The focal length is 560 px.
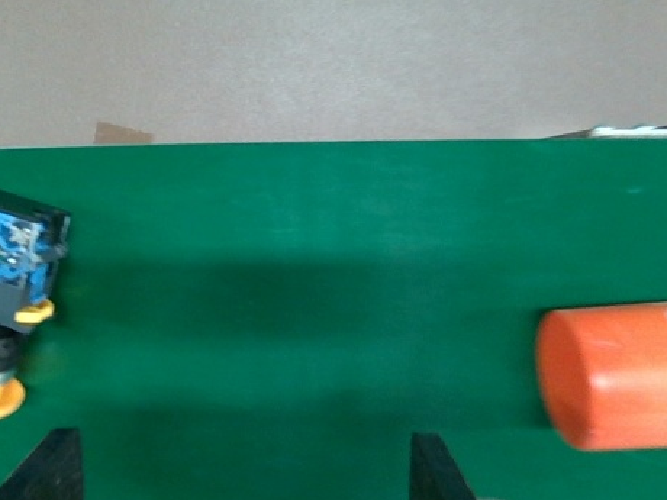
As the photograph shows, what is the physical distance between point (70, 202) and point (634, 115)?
0.824 ft

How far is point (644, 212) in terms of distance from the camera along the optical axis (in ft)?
0.679

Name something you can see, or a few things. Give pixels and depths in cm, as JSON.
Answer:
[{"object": "belt", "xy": [284, 342], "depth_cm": 21.0}, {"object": "orange cylinder", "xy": [647, 378], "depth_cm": 18.4}]

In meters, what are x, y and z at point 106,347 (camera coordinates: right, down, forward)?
(-0.087, 0.037, 0.209)

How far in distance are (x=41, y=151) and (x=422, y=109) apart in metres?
0.168

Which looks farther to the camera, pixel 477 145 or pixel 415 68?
pixel 415 68

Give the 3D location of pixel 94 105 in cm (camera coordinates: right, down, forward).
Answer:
(-11.7, -7.1, 26.5)

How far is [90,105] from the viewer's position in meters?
0.265

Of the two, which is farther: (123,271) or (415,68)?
(415,68)

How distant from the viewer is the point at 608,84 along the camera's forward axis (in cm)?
26.8

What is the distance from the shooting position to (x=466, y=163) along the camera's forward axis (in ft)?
0.665

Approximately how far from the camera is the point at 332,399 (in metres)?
0.213

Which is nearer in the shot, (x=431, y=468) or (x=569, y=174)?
(x=431, y=468)

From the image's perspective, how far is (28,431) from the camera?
0.698 feet

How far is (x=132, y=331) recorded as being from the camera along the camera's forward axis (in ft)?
0.684

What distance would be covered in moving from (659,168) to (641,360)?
68mm

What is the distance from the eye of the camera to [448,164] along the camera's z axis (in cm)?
20.3

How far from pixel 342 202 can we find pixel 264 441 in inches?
3.79
